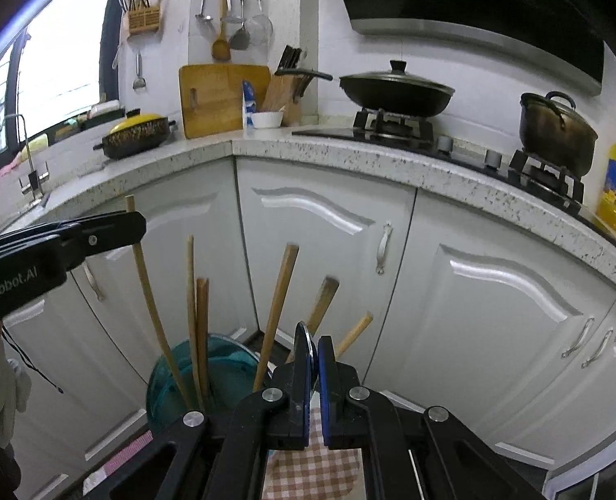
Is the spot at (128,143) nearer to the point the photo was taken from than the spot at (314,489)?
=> No
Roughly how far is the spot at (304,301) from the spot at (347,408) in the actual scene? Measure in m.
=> I'd say 0.626 meters.
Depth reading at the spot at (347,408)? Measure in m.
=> Estimated at 0.071 meters.
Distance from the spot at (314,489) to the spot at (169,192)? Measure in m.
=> Best guess: 0.589 meters.
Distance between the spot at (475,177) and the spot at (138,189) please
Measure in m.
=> approx 0.599 meters
